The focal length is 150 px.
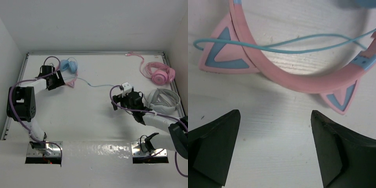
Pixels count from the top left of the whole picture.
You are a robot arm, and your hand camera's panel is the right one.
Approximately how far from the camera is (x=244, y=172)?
0.20 m

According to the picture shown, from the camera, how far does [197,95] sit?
0.15 metres

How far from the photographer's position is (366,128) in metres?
0.24

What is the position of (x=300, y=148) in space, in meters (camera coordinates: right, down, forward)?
(0.025, 0.076, 0.214)

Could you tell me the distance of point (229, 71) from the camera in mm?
150

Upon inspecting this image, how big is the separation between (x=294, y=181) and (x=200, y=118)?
0.531ft

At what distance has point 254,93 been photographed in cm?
17.3

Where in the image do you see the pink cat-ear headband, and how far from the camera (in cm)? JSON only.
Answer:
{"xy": [311, 82], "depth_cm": 17.5}

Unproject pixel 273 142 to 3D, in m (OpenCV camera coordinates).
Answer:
(-0.011, 0.063, 0.198)

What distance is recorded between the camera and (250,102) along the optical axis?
0.572 feet

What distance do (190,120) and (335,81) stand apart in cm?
16.8

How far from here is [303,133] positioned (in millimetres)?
208

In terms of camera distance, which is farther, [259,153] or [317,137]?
[259,153]

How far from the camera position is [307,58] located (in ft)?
0.60

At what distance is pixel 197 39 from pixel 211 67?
2.9cm

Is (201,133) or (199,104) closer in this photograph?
(201,133)

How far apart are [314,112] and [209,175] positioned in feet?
0.30

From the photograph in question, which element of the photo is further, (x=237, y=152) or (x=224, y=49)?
(x=237, y=152)
